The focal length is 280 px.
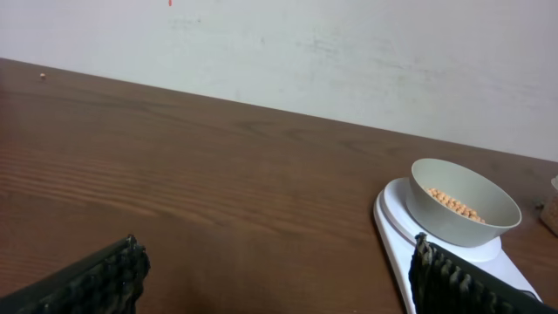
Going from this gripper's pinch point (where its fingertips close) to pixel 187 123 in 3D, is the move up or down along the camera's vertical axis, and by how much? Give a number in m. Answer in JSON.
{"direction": "up", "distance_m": 0.093}

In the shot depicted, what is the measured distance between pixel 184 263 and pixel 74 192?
0.158 m

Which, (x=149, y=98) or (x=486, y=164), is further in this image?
(x=486, y=164)

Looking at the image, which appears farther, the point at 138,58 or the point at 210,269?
the point at 138,58

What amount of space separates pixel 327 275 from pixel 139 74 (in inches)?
20.99

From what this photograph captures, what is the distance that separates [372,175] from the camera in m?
0.467

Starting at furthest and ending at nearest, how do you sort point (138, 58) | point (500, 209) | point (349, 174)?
1. point (138, 58)
2. point (349, 174)
3. point (500, 209)

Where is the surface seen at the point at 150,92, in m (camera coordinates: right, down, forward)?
(-0.262, -0.129, 0.564)

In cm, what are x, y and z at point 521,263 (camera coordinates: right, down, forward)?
(30.8, 13.7, 36.0)

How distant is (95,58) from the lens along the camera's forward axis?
56.3 cm

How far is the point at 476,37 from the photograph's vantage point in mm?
542

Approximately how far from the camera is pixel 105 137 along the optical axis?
408 mm

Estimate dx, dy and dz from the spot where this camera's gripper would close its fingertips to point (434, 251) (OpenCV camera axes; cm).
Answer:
(4.8, -0.5, -0.8)

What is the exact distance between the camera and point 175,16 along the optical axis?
52.3 centimetres

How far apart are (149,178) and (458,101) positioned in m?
0.623

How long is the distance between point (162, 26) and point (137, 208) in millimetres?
382

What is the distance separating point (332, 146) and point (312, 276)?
0.290 metres

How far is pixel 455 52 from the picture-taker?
21.92 inches

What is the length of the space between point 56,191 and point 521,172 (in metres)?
0.820

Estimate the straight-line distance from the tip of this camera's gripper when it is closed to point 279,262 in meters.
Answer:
0.208

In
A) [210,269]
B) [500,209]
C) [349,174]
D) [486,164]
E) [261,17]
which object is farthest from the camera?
[486,164]

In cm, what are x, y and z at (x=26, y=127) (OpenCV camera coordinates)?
(-35.5, -4.1, 39.0)

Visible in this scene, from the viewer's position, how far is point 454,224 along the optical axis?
28.7cm

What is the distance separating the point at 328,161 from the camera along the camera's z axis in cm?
47.6

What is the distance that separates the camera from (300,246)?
0.313 meters

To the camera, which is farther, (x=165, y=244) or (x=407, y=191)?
(x=407, y=191)

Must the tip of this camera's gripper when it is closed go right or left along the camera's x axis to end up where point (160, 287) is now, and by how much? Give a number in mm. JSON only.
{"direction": "left", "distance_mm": 103}
